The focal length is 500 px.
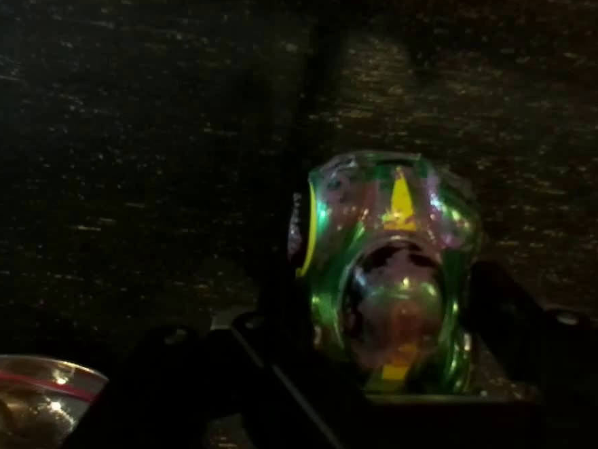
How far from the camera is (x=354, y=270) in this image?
0.137 metres

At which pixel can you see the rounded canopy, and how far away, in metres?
[394,308], 0.133 metres

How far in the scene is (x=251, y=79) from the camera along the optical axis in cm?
16.9

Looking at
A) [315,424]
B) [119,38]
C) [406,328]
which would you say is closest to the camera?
[315,424]

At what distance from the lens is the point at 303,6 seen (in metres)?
0.166

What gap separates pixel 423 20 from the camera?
169 mm

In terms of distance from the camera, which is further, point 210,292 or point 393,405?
point 210,292

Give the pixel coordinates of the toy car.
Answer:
(391, 271)

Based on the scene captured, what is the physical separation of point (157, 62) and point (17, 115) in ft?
0.166

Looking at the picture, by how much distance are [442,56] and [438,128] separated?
0.024 m

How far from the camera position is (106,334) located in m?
0.181

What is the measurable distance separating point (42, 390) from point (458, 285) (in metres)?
0.140

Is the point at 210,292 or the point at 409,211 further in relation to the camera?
the point at 210,292

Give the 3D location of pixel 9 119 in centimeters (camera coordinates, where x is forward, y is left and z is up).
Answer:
(16.7, 9.8, 3.6)

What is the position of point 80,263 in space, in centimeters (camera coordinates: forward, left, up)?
(17.6, 7.8, -1.4)

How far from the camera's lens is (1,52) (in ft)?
0.535

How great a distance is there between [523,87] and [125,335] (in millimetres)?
167

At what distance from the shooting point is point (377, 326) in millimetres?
134

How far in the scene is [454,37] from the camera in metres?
0.171
